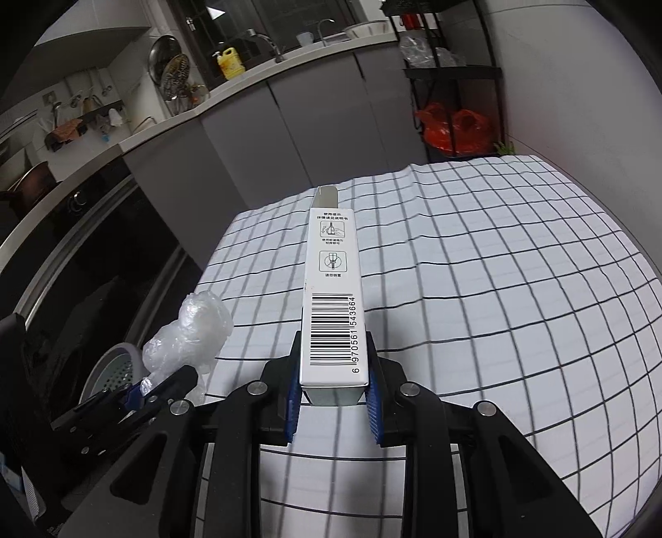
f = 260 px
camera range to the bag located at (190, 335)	15.7 cm
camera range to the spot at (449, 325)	20.4 cm
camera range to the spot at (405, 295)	24.2 cm
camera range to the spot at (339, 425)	17.9 cm
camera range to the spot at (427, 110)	63.5 cm
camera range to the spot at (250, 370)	24.3 cm
